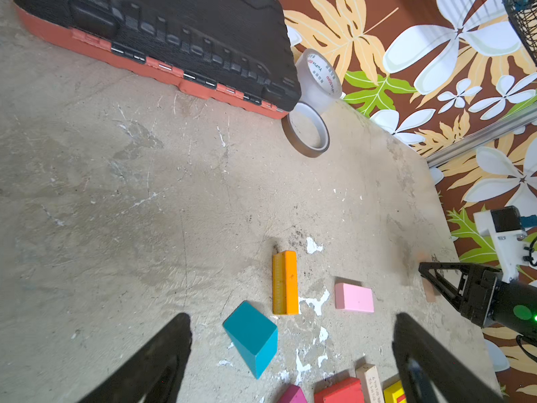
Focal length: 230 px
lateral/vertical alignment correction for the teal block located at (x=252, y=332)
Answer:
left 1.3 inches, down 3.9 inches
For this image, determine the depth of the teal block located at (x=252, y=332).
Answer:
approx. 7.9 inches
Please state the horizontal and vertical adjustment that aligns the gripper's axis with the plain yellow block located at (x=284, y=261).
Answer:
left 0.3 inches, down 2.9 inches
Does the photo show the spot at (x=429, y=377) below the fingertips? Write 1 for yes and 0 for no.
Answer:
1
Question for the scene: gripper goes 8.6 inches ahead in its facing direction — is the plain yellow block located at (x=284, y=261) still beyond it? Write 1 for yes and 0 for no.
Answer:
0
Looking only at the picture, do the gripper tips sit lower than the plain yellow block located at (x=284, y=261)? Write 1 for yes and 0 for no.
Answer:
1
